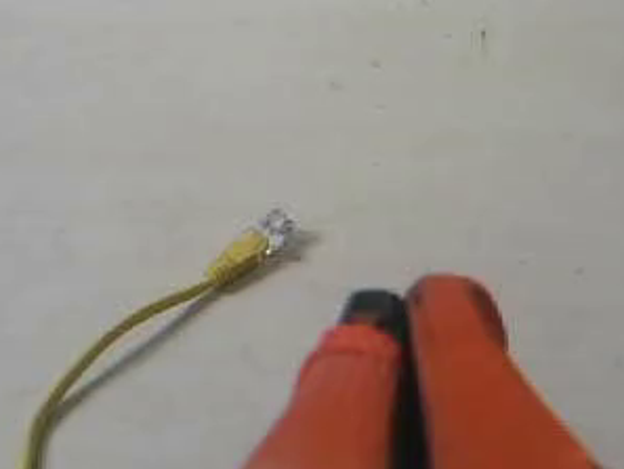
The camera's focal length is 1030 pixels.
pixel [406, 432] ↔ pixel [70, 135] distance (centimeters):
43.3
pixel [522, 329] ↔ pixel [524, 22] distance (centimeters):
21.9
pixel [32, 125] ↔ pixel [206, 245] distance (centimeters):
14.5
distance camera to pixel [524, 22] (centimeters):
52.8
camera-nearest of pixel [522, 329] and pixel [406, 432]:
pixel [406, 432]
lens-to-pixel [70, 135] distance (centimeters):
51.0
